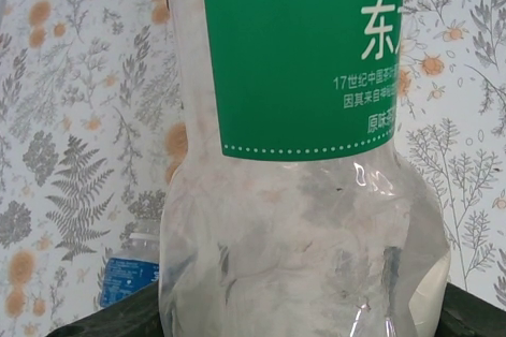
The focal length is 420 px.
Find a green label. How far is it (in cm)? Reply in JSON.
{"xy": [304, 43], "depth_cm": 6.0}
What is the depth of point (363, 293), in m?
0.077
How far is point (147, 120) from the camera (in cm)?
49.2
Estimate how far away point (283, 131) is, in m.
0.066
